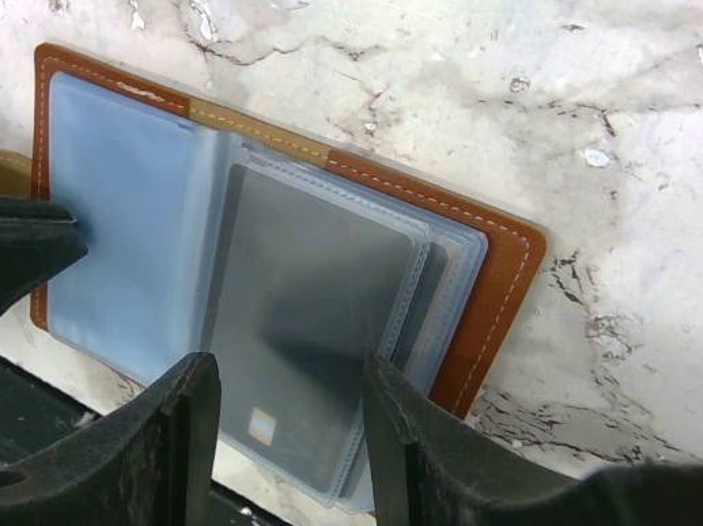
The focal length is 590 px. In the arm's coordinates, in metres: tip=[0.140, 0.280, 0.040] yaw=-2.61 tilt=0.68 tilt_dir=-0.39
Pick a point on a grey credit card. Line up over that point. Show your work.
Grey credit card: pixel (307, 296)
Spot straight below the gripper: (313, 346)
Error right in the image ≈ -0.002 m
Error up in the image ≈ 0.015 m
Image right, in the arm's axes = (cos(yaw), sin(yaw)) = (cos(-2.61), sin(-2.61)) = (-0.862, -0.507)
Image up, in the arm's axes = (-sin(yaw), cos(yaw)) = (0.507, -0.862)
Move = error right × image right + error up × image up = -0.002 × (-0.862, -0.507) + 0.015 × (0.507, -0.862) = (0.009, -0.012) m
New position = tip + move = (0.140, 0.280) + (0.009, -0.012) = (0.149, 0.268) m
Length of the move = √(0.009² + (-0.012)²) = 0.015 m
Lined up to begin with (within 0.02 m)? 0.015 < 0.02, so yes
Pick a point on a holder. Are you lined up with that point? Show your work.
Holder: pixel (505, 283)
Spot straight below the gripper: (313, 346)
Error right in the image ≈ 0.047 m
Error up in the image ≈ 0.023 m
Image right, in the arm's axes = (cos(yaw), sin(yaw)) = (cos(-2.61), sin(-2.61)) = (-0.862, -0.507)
Image up, in the arm's axes = (-sin(yaw), cos(yaw)) = (0.507, -0.862)
Move = error right × image right + error up × image up = 0.047 × (-0.862, -0.507) + 0.023 × (0.507, -0.862) = (-0.029, -0.044) m
New position = tip + move = (0.140, 0.280) + (-0.029, -0.044) = (0.111, 0.236) m
Length of the move = √((-0.029)² + (-0.044)²) = 0.053 m
Lined up (within 0.02 m)? 0.053 ≥ 0.02, so no
